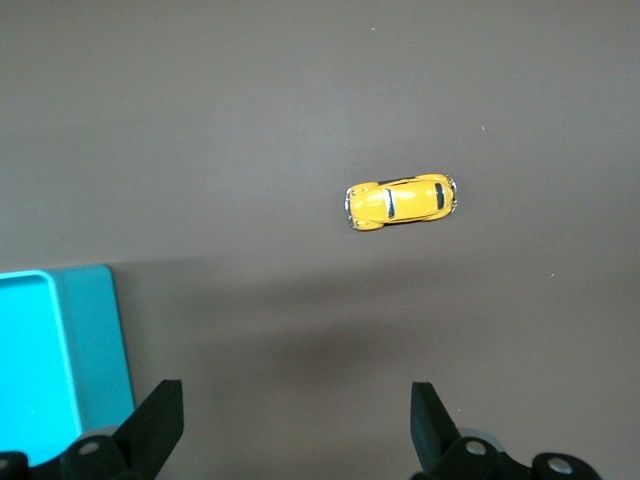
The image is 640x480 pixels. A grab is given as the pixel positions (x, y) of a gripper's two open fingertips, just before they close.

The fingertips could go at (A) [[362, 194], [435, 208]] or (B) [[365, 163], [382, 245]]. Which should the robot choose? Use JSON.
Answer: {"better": "B", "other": "too_narrow"}

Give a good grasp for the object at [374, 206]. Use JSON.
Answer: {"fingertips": [[398, 170], [405, 231]]}

